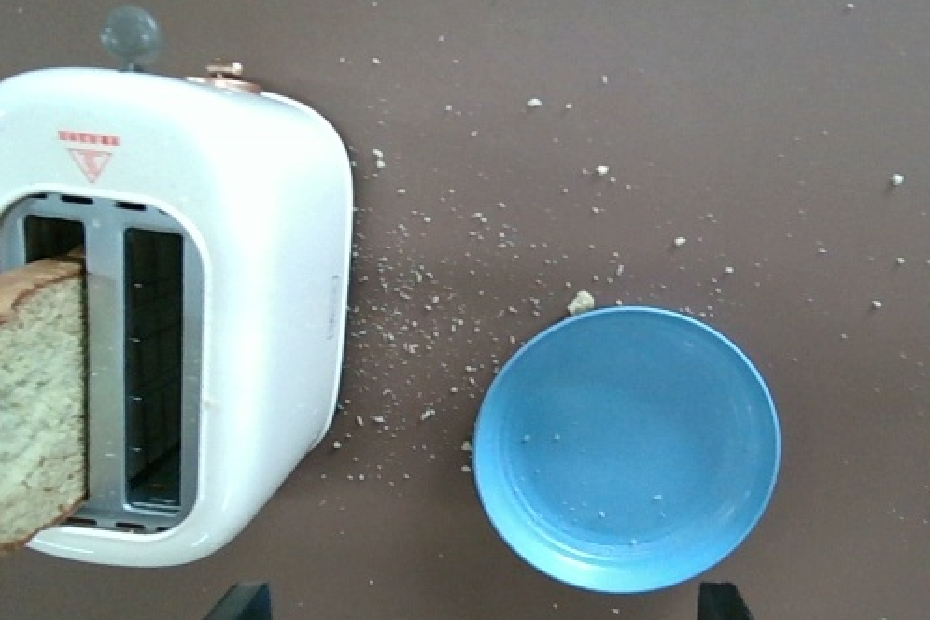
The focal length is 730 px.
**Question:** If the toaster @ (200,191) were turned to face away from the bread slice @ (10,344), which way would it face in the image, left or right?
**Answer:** right

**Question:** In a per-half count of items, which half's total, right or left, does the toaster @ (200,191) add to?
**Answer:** left

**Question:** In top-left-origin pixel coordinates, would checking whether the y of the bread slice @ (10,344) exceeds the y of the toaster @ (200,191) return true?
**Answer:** yes

